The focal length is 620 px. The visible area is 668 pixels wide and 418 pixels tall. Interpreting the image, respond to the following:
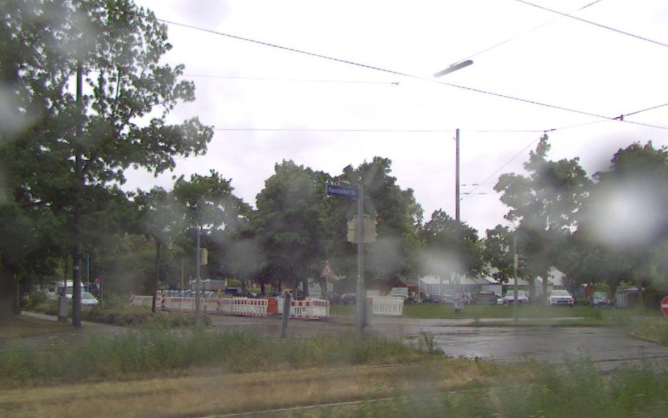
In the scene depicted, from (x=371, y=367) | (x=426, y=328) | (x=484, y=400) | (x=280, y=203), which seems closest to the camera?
(x=484, y=400)

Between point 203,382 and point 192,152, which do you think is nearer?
point 203,382

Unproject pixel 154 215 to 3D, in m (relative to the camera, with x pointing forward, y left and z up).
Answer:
(25.80, 7.61, -0.25)

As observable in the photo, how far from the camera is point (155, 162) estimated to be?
23.3m

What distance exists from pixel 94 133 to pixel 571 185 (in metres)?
26.7

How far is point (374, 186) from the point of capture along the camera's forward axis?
37.7 m

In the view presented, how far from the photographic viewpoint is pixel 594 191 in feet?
132

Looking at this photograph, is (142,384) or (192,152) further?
(192,152)

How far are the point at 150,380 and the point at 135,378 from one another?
0.90 ft

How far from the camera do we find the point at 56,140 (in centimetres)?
2016

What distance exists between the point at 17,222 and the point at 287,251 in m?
27.7

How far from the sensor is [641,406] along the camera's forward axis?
6.30m

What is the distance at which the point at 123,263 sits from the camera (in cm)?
7354

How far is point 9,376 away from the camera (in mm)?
8907

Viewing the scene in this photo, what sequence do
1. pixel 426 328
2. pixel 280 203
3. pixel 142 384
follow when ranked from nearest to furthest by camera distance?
pixel 142 384 → pixel 426 328 → pixel 280 203

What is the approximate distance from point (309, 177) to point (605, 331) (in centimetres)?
3260

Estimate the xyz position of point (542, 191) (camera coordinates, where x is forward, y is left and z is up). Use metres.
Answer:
(35.53, -11.27, 0.79)

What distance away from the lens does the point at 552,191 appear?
119 feet

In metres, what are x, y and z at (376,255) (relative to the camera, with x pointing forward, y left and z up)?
(36.72, -2.41, -2.63)

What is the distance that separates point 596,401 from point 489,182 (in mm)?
33030

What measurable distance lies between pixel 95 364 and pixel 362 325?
6.12 meters

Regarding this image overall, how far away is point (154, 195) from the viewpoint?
1042 inches

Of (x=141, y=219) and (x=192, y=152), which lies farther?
(x=192, y=152)
